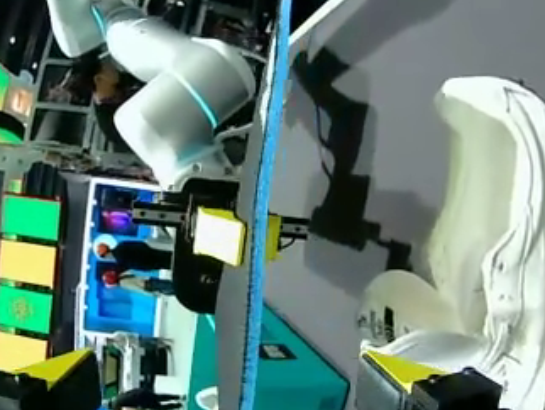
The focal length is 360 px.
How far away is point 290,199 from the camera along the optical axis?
0.710m

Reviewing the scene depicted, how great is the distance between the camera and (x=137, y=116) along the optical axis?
1.274 ft

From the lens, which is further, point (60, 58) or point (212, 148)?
point (60, 58)

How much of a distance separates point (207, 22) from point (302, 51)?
1.860 m

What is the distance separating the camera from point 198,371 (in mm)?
709

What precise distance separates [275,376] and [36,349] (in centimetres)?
663.4

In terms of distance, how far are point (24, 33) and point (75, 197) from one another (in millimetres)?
3291

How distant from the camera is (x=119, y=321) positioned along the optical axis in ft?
18.714

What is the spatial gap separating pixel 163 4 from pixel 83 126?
40.52 inches

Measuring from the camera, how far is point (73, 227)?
5.534m

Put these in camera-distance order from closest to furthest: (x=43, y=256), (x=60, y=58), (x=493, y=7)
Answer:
(x=493, y=7), (x=60, y=58), (x=43, y=256)

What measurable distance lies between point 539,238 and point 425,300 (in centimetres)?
7.6

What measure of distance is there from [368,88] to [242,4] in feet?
7.761

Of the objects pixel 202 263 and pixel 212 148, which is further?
pixel 212 148

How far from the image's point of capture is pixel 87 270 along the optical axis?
5512 mm

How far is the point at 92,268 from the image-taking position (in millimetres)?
5551

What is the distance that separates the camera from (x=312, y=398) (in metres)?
0.400

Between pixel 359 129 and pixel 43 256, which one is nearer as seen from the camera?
pixel 359 129

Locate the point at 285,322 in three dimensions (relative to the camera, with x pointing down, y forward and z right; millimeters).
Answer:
(214, 633, 25)

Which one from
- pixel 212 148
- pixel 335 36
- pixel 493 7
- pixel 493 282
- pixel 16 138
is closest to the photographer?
pixel 493 282

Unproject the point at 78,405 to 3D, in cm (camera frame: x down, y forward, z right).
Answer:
(5.7, 7.9, -5.4)

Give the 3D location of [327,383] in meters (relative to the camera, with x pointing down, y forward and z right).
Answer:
(0.224, 0.410, 0.073)

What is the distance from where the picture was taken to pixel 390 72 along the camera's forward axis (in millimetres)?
444
